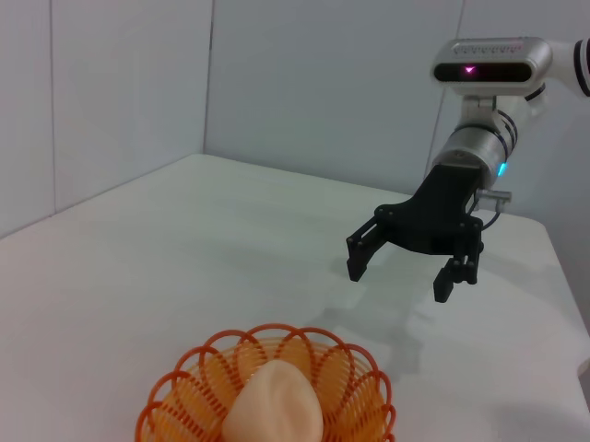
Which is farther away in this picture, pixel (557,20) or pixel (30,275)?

pixel (557,20)

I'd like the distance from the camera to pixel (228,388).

approximately 360 millimeters

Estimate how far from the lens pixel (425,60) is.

approximately 812 millimeters

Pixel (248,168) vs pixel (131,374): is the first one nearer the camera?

no

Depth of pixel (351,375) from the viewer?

approximately 378 millimeters

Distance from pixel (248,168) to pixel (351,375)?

approximately 572 millimeters

